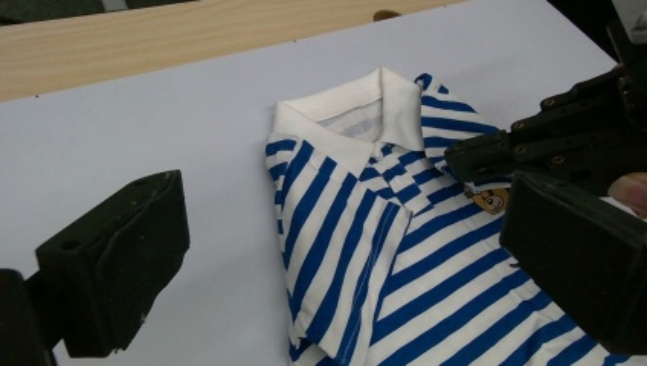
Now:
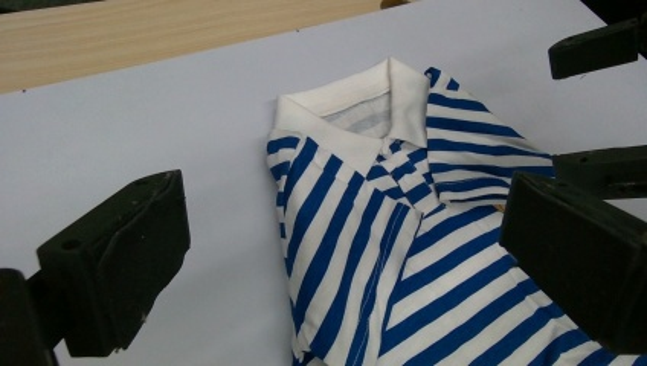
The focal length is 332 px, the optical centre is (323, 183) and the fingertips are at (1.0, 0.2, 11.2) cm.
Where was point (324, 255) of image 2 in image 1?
[319, 249]
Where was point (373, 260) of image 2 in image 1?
[365, 255]
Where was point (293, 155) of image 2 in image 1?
[291, 157]
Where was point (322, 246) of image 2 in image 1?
[317, 241]
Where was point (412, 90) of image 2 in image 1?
[403, 97]
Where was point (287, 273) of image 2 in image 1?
[284, 267]
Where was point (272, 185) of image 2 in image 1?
[270, 185]
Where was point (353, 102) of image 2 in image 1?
[346, 109]
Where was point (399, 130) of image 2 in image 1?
[390, 134]
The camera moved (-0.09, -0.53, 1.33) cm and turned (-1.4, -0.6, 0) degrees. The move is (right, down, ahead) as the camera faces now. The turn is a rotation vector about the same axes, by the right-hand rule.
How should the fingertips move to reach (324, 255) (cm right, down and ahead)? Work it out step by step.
Same point in image 1: (319, 249)
Lens distortion: small
Corrected for the turn = (319, 249) rotated by (1.4, 0.6, 0) degrees = (322, 241)
Parallax in y = 241 - 255 = -14 px
Pixels from centre = 241 - 183 = 58 px
Depth = (focal length * move down - pixels from centre * move ahead) / parallax = (332 * (-0.53) - 58 * 1.33) / (-14) = (-175.96 - 77.14) / (-14) = -253.1 / (-14) = 18.1 cm
Right of the camera = (x - centre x) * depth / focal length = (324 - 323) * 18.1 / 332 = 0.1 cm
Down from the camera = (y - centre y) * depth / focal length = (255 - 183) * 18.1 / 332 = 3.9 cm
From the fingertips = (right, down, depth) - fingertips = (0.1, 3.9, 18.1) - (1.0, 0.2, 11.2) = (-0.9, 3.7, 6.9) cm
Between the fingers? no
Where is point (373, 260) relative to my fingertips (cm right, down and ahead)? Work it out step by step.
Same point in image 1: (365, 255)
Lens distortion: small
Corrected for the turn = (365, 255) rotated by (1.4, 0.6, 0) degrees = (368, 247)
Parallax in y = 247 - 260 = -13 px
Pixels from centre = 247 - 183 = 64 px
Depth = (focal length * move down - pixels from centre * move ahead) / parallax = (332 * (-0.53) - 64 * 1.33) / (-13) = (-175.96 - 85.12) / (-13) = -261.08 / (-13) = 20.1 cm
Right of the camera = (x - centre x) * depth / focal length = (373 - 323) * 20.1 / 332 = 3.0 cm
Down from the camera = (y - centre y) * depth / focal length = (260 - 183) * 20.1 / 332 = 4.7 cm
From the fingertips = (right, down, depth) - fingertips = (3.0, 4.7, 20.1) - (1.0, 0.2, 11.2) = (2.0, 4.5, 8.9) cm
Between the fingers? no
